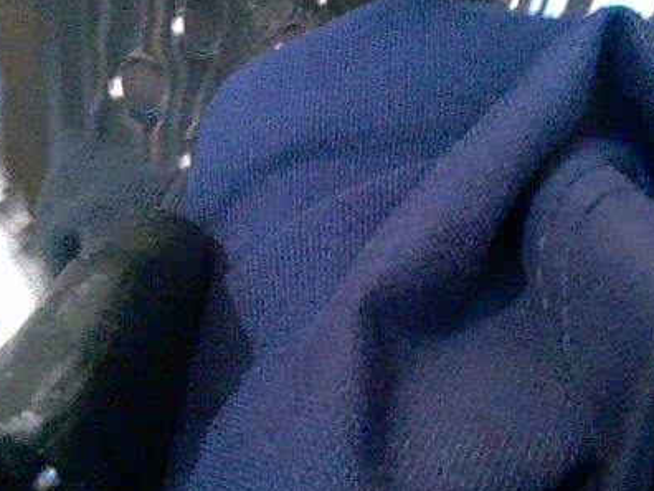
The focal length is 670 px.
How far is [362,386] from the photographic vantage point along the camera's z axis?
0.214ft

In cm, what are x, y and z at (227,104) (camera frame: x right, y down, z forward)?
(-1.7, -2.4, 11.3)

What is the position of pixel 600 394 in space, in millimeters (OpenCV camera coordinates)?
(28, 15, 69)

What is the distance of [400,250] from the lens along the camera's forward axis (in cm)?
7.4

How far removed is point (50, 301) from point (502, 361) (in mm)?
48

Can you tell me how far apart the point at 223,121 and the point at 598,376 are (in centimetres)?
7.0

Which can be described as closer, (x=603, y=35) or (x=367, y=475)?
(x=367, y=475)

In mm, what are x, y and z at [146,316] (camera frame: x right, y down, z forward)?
(-20, 8, 73)

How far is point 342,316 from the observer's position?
7.1 cm

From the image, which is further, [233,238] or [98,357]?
[233,238]

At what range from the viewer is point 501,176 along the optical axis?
7.9cm

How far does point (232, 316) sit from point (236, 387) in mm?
10

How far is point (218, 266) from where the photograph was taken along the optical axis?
0.09 metres

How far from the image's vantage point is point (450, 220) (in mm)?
75

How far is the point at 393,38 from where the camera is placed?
0.11m

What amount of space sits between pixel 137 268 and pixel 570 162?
0.05 m

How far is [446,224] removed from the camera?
7.5cm

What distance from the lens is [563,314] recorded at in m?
0.07
